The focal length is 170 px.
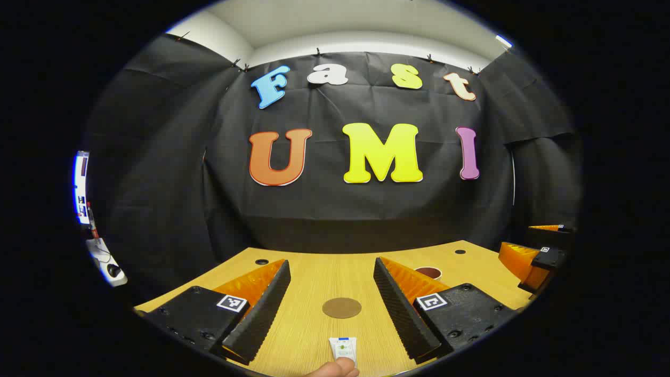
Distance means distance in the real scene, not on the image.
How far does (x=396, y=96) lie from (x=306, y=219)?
786 millimetres

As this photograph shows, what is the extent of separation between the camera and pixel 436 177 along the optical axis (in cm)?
65.6

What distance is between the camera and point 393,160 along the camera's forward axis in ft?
2.198

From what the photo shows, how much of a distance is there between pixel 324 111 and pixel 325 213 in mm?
500

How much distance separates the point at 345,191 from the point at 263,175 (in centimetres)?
34.4

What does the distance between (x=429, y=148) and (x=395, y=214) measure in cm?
37.5

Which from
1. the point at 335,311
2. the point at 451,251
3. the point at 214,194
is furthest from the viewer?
the point at 214,194

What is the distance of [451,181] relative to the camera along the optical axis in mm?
634

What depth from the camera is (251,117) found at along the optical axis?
680 mm

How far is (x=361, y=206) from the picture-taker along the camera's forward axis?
0.653 m

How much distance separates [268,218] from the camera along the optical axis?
64.5cm

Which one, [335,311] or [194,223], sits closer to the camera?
[335,311]

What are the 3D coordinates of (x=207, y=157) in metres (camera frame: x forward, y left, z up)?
(0.598, 0.573, 0.162)

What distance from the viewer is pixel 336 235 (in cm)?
64.6

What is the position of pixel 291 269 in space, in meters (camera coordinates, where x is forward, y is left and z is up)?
(0.473, 0.137, -0.289)

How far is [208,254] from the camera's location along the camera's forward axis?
0.563 metres

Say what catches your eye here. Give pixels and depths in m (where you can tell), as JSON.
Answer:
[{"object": "white toothpaste tube", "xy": [344, 350]}, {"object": "round brown coaster", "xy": [341, 307], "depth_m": 0.288}, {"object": "wooden desktop", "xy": [315, 315], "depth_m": 0.259}]

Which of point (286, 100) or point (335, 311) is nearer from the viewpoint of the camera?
point (335, 311)
